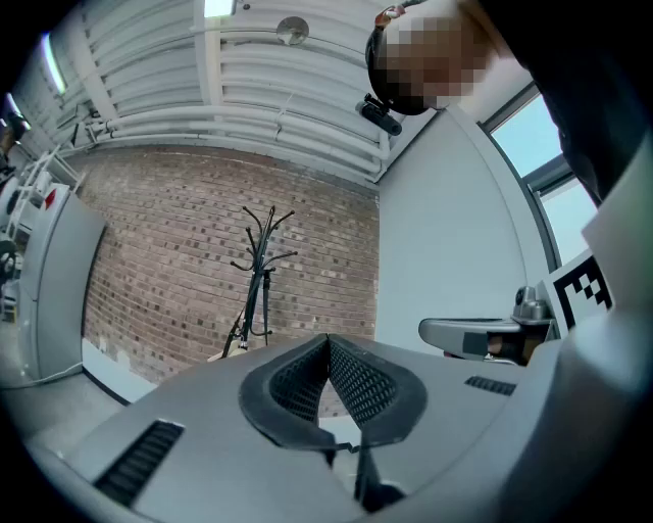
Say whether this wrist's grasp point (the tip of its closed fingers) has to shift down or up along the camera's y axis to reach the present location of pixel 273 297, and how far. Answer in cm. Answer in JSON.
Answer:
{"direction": "down", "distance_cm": 21.1}

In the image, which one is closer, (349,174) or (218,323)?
(218,323)

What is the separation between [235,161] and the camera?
1197mm

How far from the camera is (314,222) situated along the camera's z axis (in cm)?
127.3

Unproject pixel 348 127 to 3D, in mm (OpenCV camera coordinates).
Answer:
(226, -1343, 1265)

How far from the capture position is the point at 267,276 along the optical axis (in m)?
0.73

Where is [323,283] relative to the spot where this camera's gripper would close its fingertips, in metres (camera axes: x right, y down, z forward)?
(-0.024, 0.126, 1.051)

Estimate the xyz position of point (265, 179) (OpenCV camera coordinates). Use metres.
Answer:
(-0.541, -0.726, 1.242)

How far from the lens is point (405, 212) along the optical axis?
46.72 inches

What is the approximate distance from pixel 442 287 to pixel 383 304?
51.7cm

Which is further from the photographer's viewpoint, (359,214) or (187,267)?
(359,214)

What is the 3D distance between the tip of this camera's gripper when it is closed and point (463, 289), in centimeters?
89.2

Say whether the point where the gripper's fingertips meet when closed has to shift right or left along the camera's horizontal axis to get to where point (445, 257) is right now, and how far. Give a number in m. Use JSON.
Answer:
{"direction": "right", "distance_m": 0.706}

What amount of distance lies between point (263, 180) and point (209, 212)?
0.54 metres

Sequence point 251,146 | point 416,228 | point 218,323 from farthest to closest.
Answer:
point 251,146 > point 416,228 > point 218,323

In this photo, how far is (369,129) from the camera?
1276 mm

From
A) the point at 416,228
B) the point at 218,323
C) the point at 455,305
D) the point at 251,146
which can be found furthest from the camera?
the point at 251,146

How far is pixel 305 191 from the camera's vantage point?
133.0 cm

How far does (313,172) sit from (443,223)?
123.7 cm

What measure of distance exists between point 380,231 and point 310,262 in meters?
0.78

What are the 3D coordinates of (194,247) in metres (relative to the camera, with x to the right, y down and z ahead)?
(-0.966, -0.090, 0.928)

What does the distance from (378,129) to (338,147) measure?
559 mm

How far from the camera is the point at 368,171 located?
1.38 metres

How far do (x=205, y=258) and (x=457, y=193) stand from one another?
175.1 cm

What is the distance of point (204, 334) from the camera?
32.12 inches

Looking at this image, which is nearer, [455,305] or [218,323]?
[455,305]

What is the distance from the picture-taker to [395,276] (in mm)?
1151
